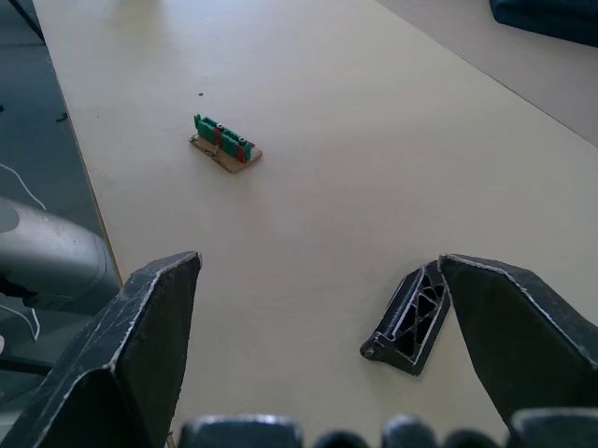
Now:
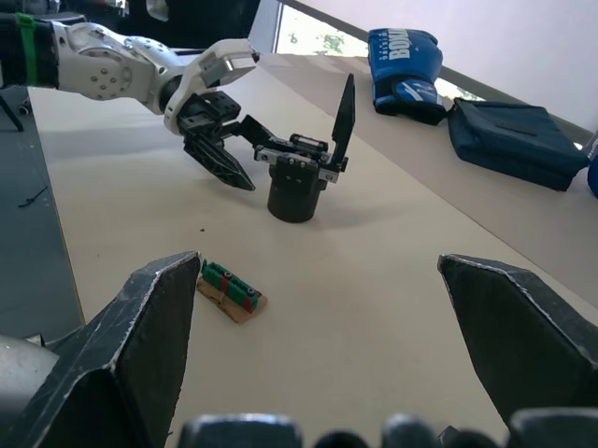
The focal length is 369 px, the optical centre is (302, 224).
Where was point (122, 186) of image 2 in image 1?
[120, 55]
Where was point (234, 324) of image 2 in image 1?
[227, 174]
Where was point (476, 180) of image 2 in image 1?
[513, 43]
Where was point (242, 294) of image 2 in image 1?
[234, 144]
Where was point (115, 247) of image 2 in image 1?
[113, 109]
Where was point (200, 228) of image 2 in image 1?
[199, 91]
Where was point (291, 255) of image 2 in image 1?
[291, 114]
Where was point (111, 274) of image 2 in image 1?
[109, 132]
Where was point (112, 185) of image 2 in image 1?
[110, 54]
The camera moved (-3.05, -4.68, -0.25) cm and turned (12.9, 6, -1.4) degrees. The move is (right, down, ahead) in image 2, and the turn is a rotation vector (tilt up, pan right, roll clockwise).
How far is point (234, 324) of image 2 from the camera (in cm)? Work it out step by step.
Match in image 1: (227, 174)
Lens distortion: small
Corrected for the turn = (227, 174) rotated by (-12.9, -6, 1.4) degrees = (186, 255)
Disparity in y = 255 − 324 = -69 px
Pixels from centre = 255 − 224 = 31 px
Depth = (focal length × move down − pixels from centre × move ahead) / disparity = (369 × (-4.68) − 31 × (-0.25)) / (-69) = (-1726.92 − (-7.75)) / (-69) = -1719.17 / (-69) = 24.9 cm
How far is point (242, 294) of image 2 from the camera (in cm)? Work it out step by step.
Match in image 1: (234, 144)
Lens distortion: small
Corrected for the turn = (234, 144) rotated by (-12.9, -6, 1.4) degrees = (196, 225)
Disparity in y = 225 − 294 = -69 px
Pixels from centre = 225 − 224 = 1 px
Depth = (focal length × move down − pixels from centre × move ahead) / disparity = (369 × (-4.68) − 1 × (-0.25)) / (-69) = (-1726.92 − (-0.25)) / (-69) = -1726.67 / (-69) = 25.0 cm
